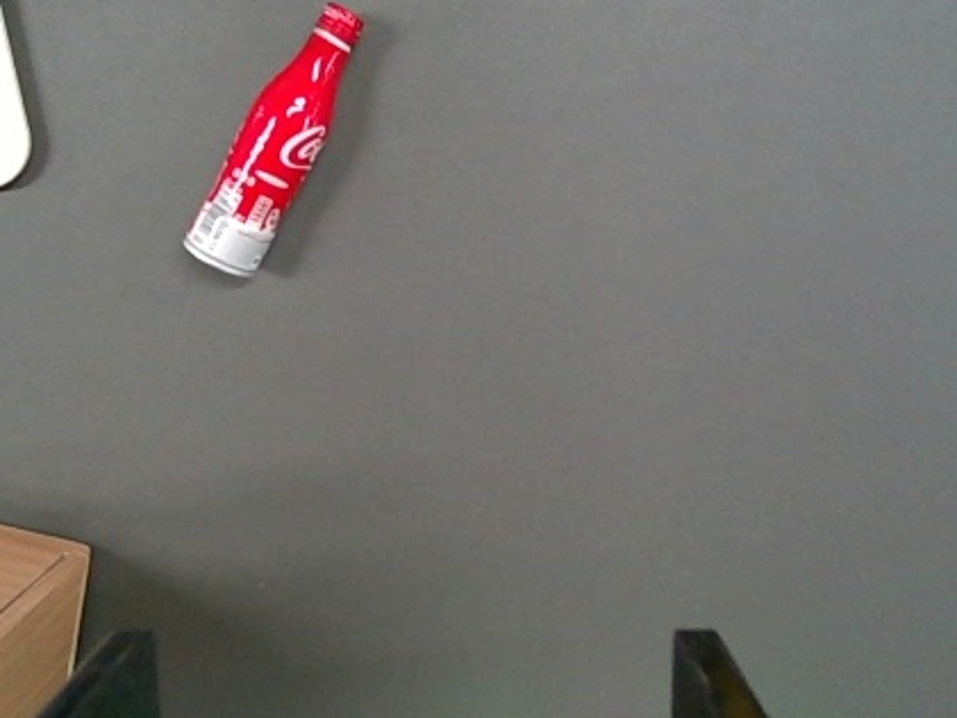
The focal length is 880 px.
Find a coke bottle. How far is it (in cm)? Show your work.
Position in the image: (285, 128)
Edge pixels: (215, 267), (344, 9)
Apparent size = sqrt((344 - 215)**2 + (267 - 9)**2) = 288 px
Physical size ~ 18.5 cm
Distance = focal length * physical size / apparent size = 880 * 18.5 / 288 = 56.5 cm
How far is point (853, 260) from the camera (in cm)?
61.8
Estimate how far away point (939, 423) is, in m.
0.641
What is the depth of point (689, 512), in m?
0.656
